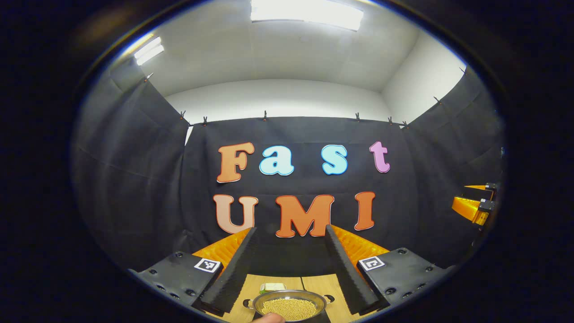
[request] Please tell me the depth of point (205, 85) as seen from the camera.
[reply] The range from the camera to point (205, 85) is 197 cm.
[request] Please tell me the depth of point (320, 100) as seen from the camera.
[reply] The range from the camera to point (320, 100) is 192 cm.
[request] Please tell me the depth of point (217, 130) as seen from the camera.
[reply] The range from the camera to point (217, 130) is 106 cm.
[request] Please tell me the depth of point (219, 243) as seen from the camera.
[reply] The range from the camera to point (219, 243) is 9 cm.
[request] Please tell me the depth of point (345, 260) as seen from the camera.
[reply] The range from the camera to point (345, 260) is 7 cm.
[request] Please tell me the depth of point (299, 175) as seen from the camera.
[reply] The range from the camera to point (299, 175) is 90 cm.
